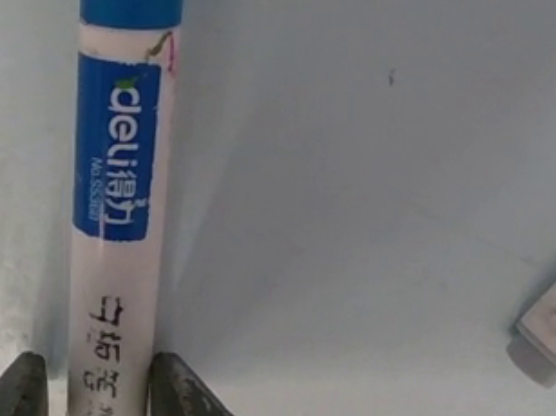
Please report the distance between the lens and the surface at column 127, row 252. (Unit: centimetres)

12.1cm.

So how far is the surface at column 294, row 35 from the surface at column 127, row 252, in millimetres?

42mm.

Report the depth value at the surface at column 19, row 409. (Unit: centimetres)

10.3cm.

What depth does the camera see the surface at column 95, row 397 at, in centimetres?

13.0cm.

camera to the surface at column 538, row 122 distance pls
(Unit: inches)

5.3in.

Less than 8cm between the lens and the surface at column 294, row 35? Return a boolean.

False

